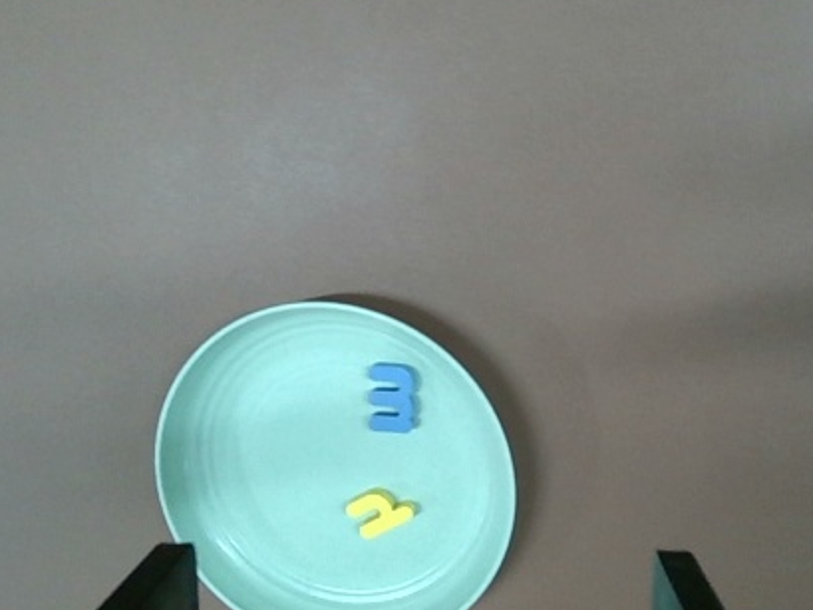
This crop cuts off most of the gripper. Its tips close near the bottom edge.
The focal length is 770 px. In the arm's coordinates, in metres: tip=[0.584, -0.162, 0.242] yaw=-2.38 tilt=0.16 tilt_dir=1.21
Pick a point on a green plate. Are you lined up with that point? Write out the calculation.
Green plate: pixel (263, 485)
Going straight down, the gripper lands at: (522, 340)
Error right in the picture ≈ -0.151 m
Error up in the picture ≈ -0.087 m
Picture right, in the arm's axes = (cos(yaw), sin(yaw)) = (cos(-2.38), sin(-2.38)) = (-0.724, -0.690)
Picture up, in the arm's axes = (-sin(yaw), cos(yaw)) = (0.690, -0.724)
Move = error right × picture right + error up × picture up = -0.151 × (-0.724, -0.690) + (-0.087) × (0.690, -0.724) = (0.049, 0.167) m
Goal = tip + move = (0.584, -0.162) + (0.049, 0.167) = (0.633, 0.005) m
Distance to move = √(0.049² + 0.167²) = 0.174 m
Lined up (within 0.02 m)? 0.174 ≥ 0.02, so no
